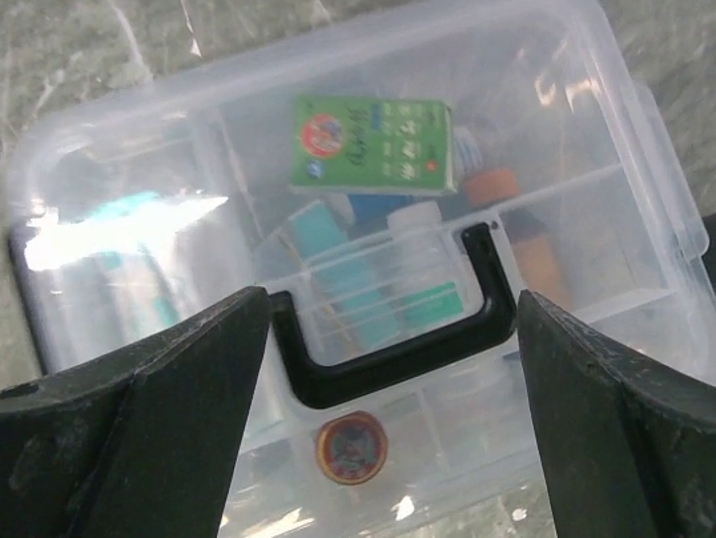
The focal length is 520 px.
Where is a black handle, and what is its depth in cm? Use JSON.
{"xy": [321, 386], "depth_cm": 16.6}
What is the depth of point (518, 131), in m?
0.187
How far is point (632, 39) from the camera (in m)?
0.332
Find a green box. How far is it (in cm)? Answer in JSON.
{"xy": [356, 144], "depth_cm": 18.3}
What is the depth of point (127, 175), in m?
0.172
